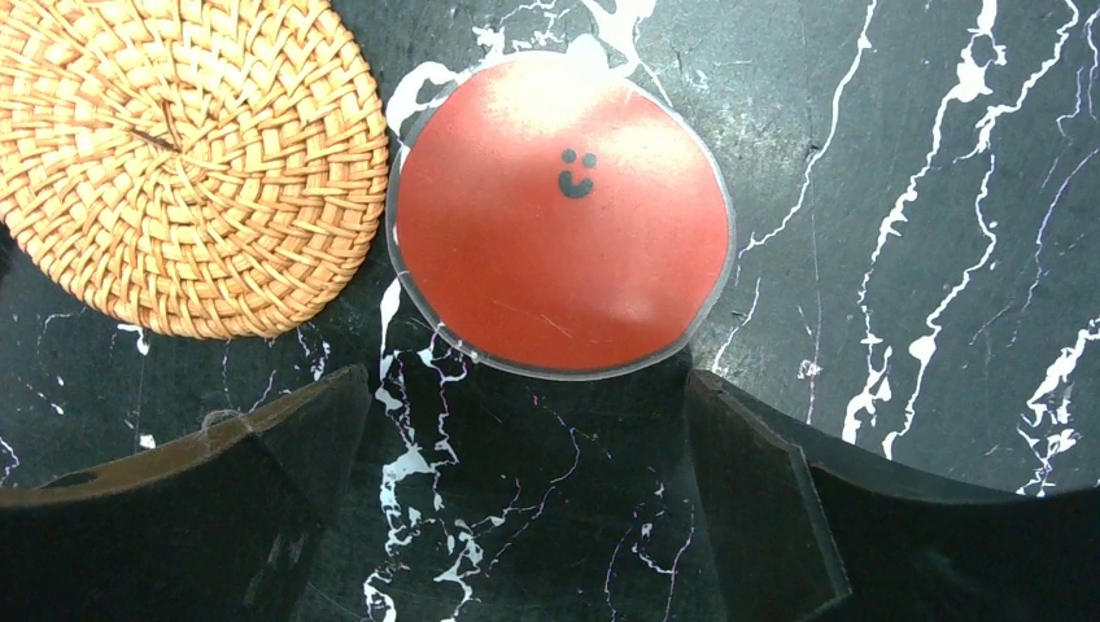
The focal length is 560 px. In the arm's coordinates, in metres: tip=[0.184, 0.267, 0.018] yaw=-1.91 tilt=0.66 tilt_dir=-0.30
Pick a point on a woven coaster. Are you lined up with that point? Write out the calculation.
Woven coaster: at (192, 122)
Going straight down, the gripper lands at: (522, 376)
Error right in the picture ≈ -0.078 m
Error up in the picture ≈ 0.067 m
Picture right, in the arm's axes = (cos(yaw), sin(yaw)) = (cos(-1.91), sin(-1.91)) = (-0.333, -0.943)
Picture up, in the arm's axes = (-sin(yaw), cos(yaw)) = (0.943, -0.333)
Move = error right × picture right + error up × picture up = -0.078 × (-0.333, -0.943) + 0.067 × (0.943, -0.333) = (0.089, 0.051) m
Target = tip + move = (0.184, 0.267) + (0.089, 0.051) = (0.273, 0.318) m
Length of the move = √(0.089² + 0.051²) = 0.103 m
Lined up (within 0.02 m)? 0.103 ≥ 0.02, so no
